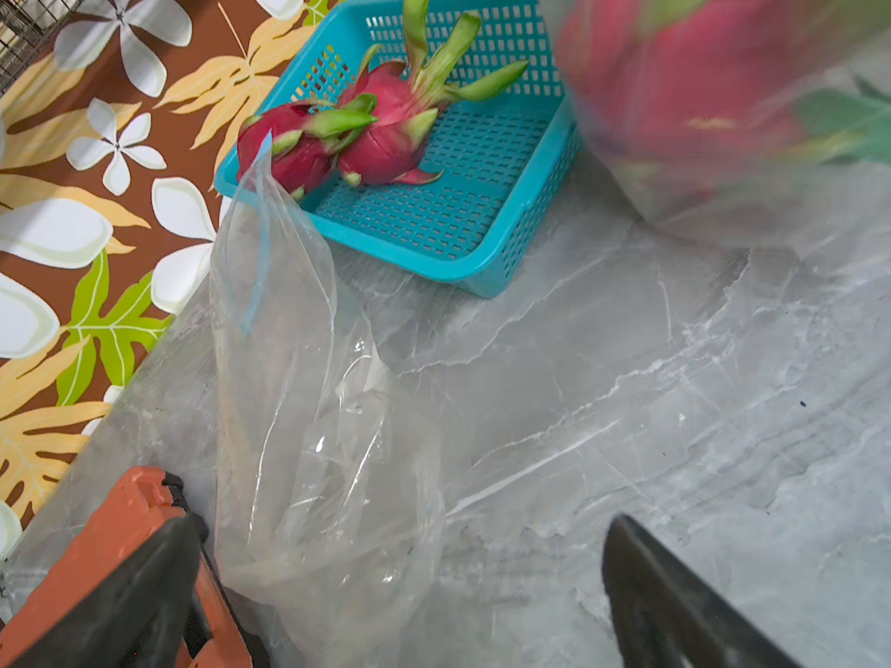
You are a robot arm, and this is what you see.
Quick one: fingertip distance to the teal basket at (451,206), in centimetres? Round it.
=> 38cm.
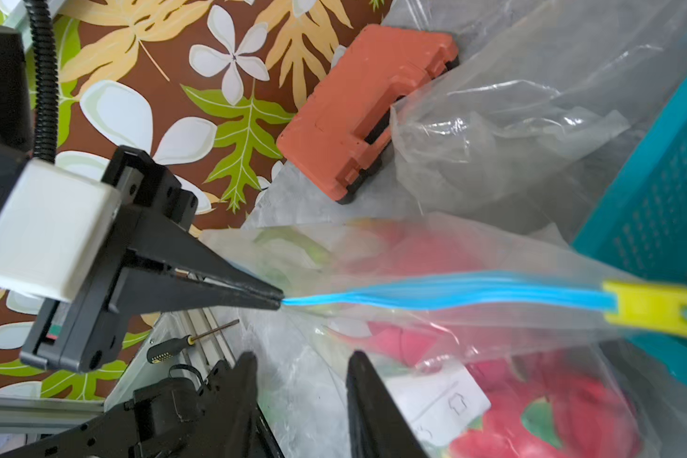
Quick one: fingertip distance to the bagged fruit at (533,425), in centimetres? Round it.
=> 18cm.
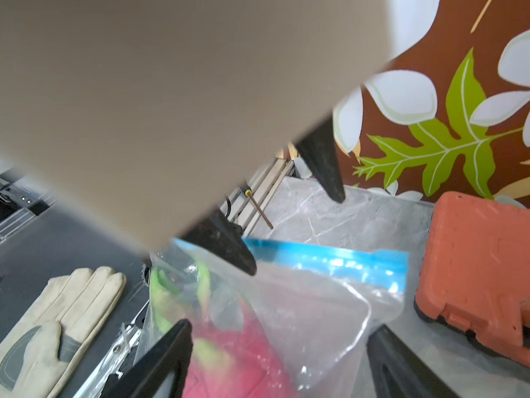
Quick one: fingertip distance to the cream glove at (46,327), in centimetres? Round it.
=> 42cm.
